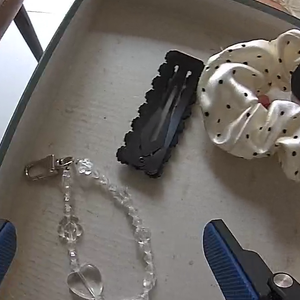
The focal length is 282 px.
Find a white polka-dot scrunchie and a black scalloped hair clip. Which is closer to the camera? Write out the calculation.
White polka-dot scrunchie: pixel (252, 109), depth ~ 14.1 cm
Black scalloped hair clip: pixel (159, 118), depth ~ 16.1 cm
Depths: 14.1 < 16.1
Answer: white polka-dot scrunchie
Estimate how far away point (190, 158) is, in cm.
15.9
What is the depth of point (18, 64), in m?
0.871
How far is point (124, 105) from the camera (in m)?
0.172
